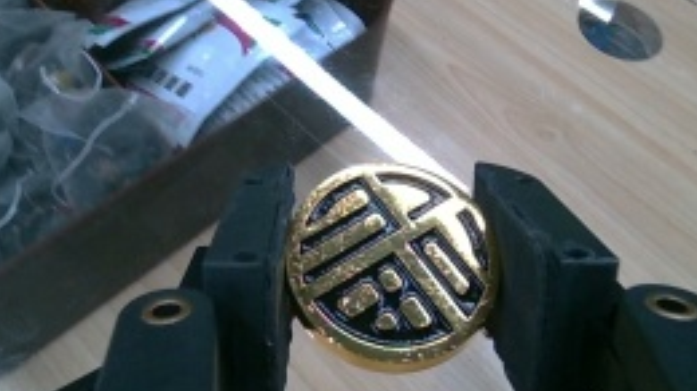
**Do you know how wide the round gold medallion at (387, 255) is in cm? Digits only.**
3.0

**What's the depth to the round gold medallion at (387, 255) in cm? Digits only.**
8.7

